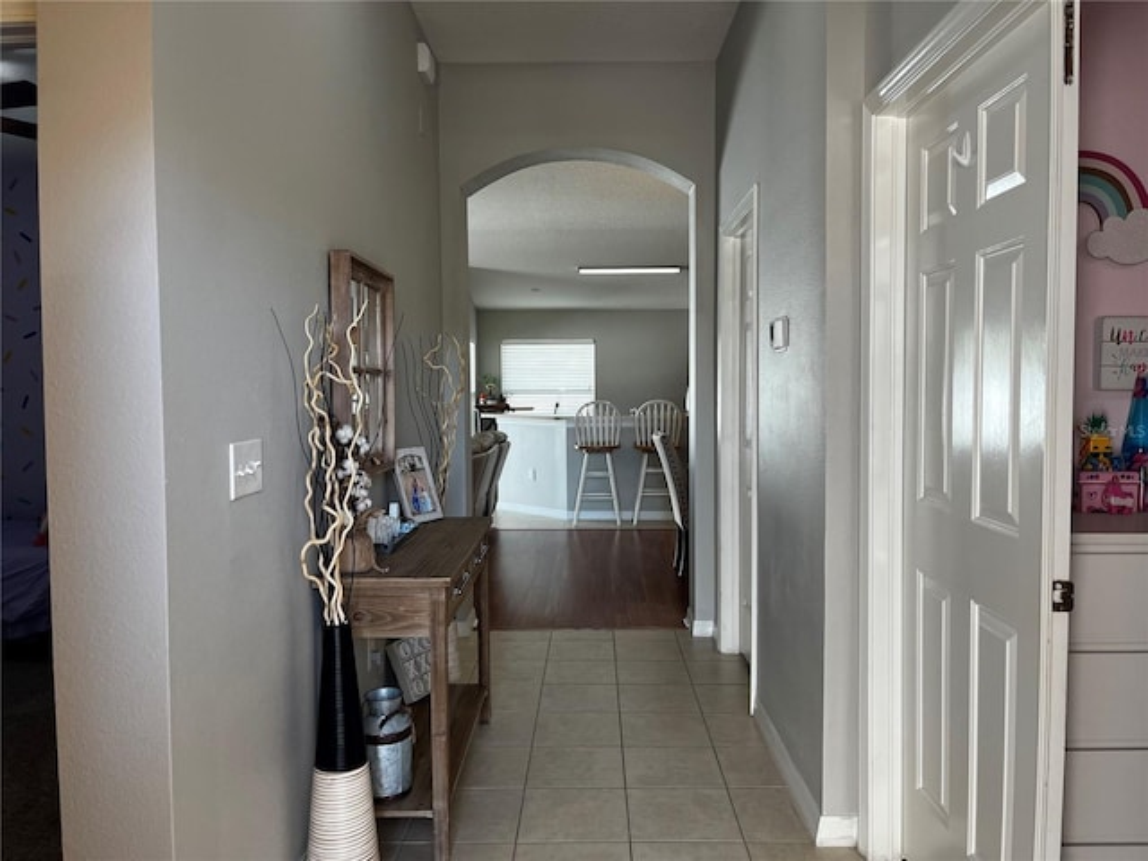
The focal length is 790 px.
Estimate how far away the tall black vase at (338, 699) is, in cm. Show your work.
Edge pixels: (340, 624), (340, 772)
Real size ≈ 35.9 cm
Apparent size = 772 - 624 = 148 px
Distance = focal length × real size / apparent size = 790 × 35.9 / 148 = 191.6 cm
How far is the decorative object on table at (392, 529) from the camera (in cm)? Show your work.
Edge pixels: (376, 548), (410, 518)
Real size ≈ 13.8 cm
Apparent size = √((410 - 376)² + (548 - 518)²) = 45 px
Distance = focal length × real size / apparent size = 790 × 13.8 / 45 = 242.3 cm
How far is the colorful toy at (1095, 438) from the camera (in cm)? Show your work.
Edge pixels: (1095, 412), (1095, 470)
Real size ≈ 13.2 cm
Apparent size = 470 - 412 = 58 px
Distance = focal length × real size / apparent size = 790 × 13.2 / 58 = 179.8 cm
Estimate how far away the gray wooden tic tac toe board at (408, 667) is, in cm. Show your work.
Edge pixels: (406, 637), (410, 705)
Real size ≈ 25.5 cm
Apparent size = √((410 - 406)² + (705 - 637)²) = 68 px
Distance = focal length × real size / apparent size = 790 × 25.5 / 68 = 296.2 cm
